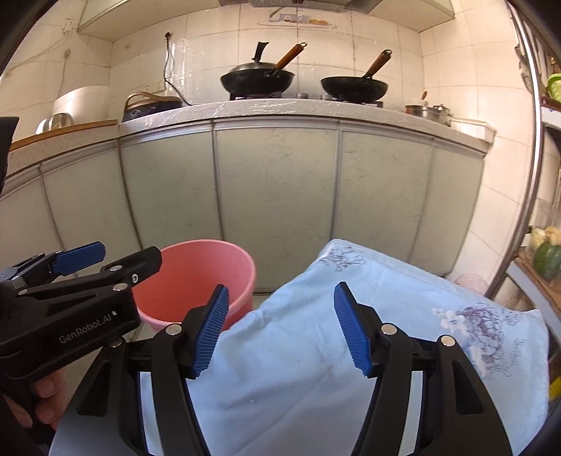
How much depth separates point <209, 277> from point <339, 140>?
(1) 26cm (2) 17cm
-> 2
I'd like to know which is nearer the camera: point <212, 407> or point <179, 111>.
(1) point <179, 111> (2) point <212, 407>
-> 2
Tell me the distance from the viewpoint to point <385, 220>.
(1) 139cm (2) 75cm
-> 2
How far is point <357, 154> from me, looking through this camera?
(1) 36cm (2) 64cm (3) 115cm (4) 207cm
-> 2
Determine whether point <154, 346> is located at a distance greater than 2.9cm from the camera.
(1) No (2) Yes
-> 2
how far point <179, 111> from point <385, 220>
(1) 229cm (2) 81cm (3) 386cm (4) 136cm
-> 2
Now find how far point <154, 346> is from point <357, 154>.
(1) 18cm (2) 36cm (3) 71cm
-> 3
